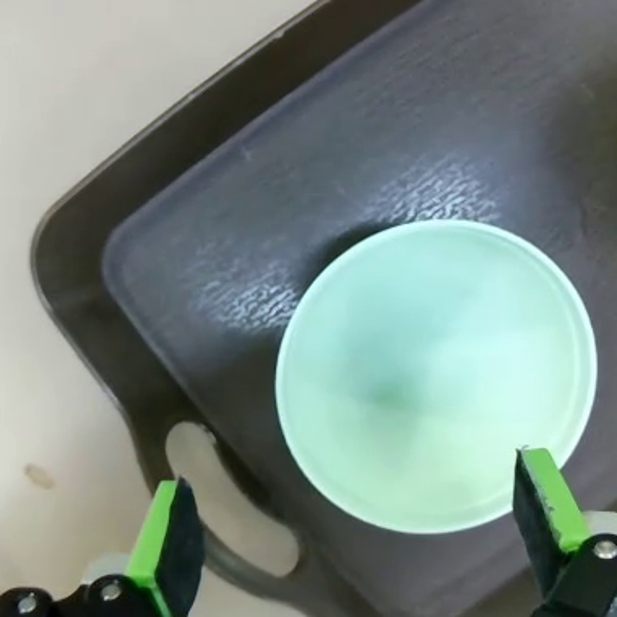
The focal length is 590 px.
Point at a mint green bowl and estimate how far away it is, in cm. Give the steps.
Position in the image: (437, 372)
Edges: (310, 482), (557, 267)
Size in the image = √((557 - 310)² + (482 - 267)²) = 327 px
True size ≈ 11.9 cm
Depth = focal length × true size / size in the image = 590 × 11.9 / 327 = 21.5 cm
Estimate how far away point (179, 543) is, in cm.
11.1
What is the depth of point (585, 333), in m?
0.20
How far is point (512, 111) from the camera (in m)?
0.25
